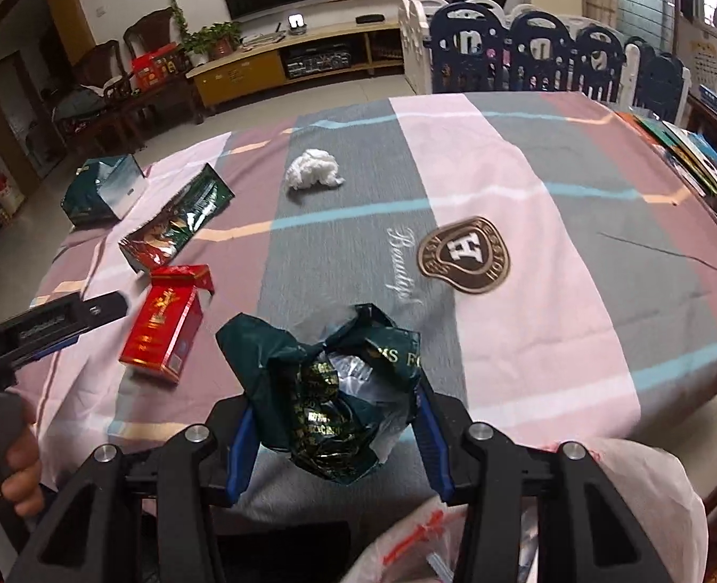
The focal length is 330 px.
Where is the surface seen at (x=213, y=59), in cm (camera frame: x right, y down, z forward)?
(-99.3, -163.4, 170.9)

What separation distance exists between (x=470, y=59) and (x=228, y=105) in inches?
68.95

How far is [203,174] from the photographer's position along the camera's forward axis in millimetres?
321

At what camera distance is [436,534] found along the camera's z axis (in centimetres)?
14.2

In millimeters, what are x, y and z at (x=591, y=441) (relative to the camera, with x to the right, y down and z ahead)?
(145, 92, 149)

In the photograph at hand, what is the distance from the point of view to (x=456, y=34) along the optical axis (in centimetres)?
103.6

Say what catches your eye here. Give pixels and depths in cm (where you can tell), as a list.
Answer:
- brown embroidered crest (464, 253): 24.9 cm
- thin white plastic bag (653, 480)
- soft striped cloth (531, 197): 28.7 cm
- crumpled dark green wrapper (329, 395): 9.0 cm

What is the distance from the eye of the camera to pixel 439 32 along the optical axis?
1.033 m

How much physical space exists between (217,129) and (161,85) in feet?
2.015

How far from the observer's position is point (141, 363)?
0.656 feet

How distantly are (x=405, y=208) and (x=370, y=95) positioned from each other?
1.787 m

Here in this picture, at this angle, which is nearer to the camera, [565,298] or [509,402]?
[509,402]

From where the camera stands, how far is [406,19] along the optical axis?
1.299m

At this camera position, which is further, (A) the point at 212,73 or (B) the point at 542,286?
(A) the point at 212,73

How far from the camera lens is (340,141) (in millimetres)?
401

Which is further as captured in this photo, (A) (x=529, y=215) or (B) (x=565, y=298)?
(A) (x=529, y=215)

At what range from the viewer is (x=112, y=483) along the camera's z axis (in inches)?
1.92

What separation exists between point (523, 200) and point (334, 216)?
18.8 centimetres
